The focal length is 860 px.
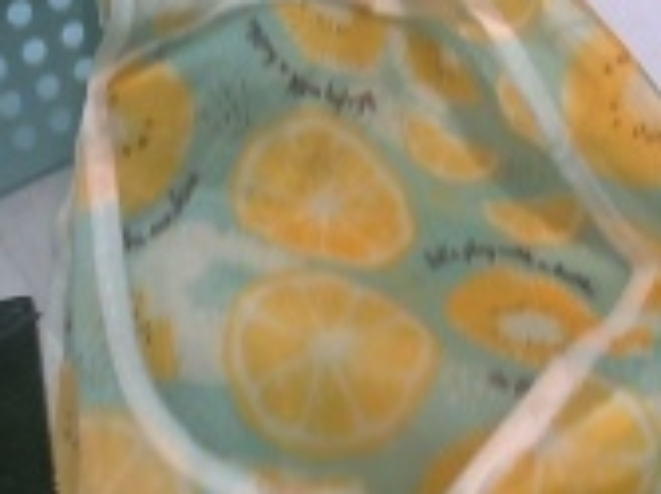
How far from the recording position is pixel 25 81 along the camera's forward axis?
0.31 meters

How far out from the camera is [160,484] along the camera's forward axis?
7.61 inches

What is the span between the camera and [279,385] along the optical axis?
0.674ft

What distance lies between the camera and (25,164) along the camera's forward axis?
0.33 meters

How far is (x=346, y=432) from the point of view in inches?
7.89
